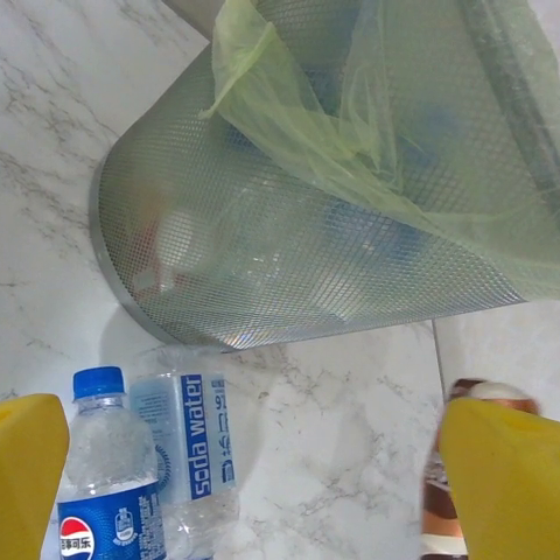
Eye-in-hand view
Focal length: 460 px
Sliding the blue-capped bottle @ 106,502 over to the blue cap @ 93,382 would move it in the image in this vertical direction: up.
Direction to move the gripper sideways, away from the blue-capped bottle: right.
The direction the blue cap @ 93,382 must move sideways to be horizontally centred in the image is right.
